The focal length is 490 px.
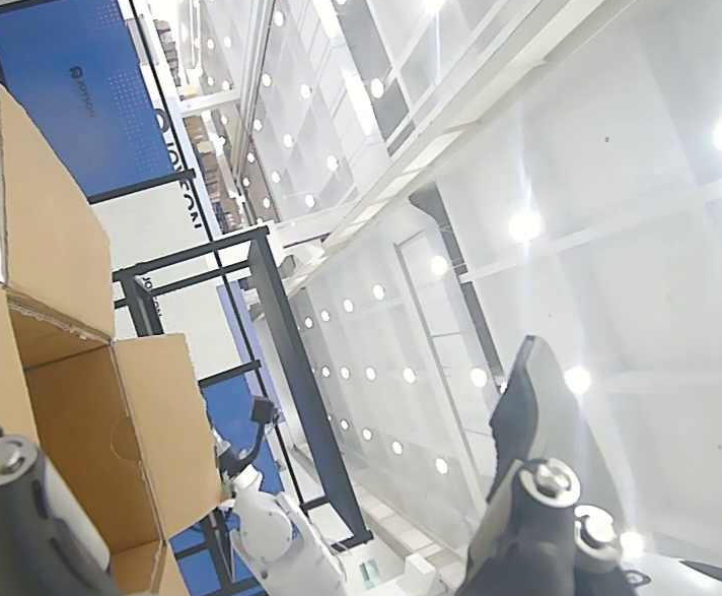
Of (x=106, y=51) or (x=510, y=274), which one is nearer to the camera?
(x=106, y=51)

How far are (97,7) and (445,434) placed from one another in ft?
20.546

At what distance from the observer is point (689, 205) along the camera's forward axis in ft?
14.974

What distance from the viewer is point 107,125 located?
3046 mm

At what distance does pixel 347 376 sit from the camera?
24.198 ft

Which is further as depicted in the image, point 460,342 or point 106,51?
point 460,342

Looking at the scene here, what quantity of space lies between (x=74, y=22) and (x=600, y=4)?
14.536ft

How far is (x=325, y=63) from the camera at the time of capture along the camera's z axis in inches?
236.74

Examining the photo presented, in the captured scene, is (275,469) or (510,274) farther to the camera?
(510,274)

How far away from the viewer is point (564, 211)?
5467mm

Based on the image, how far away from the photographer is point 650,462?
5357 mm

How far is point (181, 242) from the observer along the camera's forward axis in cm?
313.9

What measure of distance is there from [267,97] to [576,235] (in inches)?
160.53

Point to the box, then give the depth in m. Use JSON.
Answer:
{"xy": [60, 385], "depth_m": 0.475}

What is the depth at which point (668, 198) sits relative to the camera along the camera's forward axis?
467.1cm

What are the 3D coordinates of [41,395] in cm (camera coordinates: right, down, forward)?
(-34.1, 10.4, 46.8)

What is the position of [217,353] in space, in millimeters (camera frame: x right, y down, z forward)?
(-946, 369, 3123)

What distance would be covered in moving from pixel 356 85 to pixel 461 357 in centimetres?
367.5
